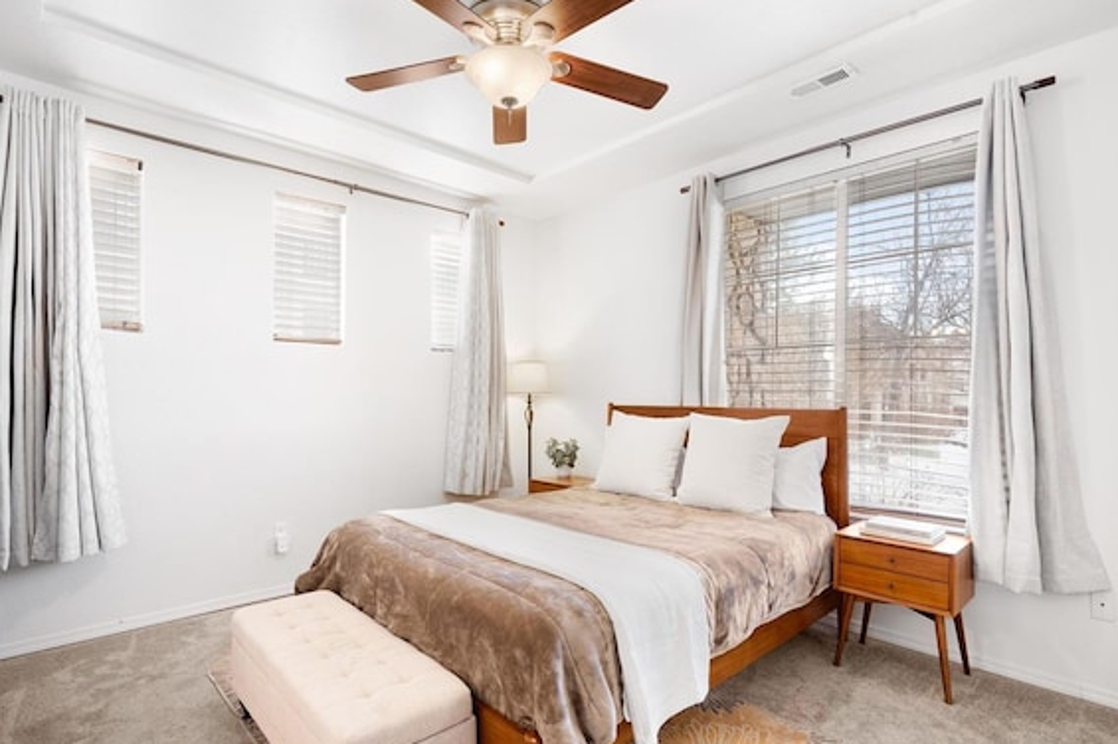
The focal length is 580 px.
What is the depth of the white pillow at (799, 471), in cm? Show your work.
Opposite edges: (819, 437), (820, 515)
Actual size: about 38.9 cm
Size in the image = sqrt((820 - 819)^2 + (515 - 437)^2) = 78 px
Depth = focal length * actual size / size in the image = 580 * 38.9 / 78 = 289.3 cm
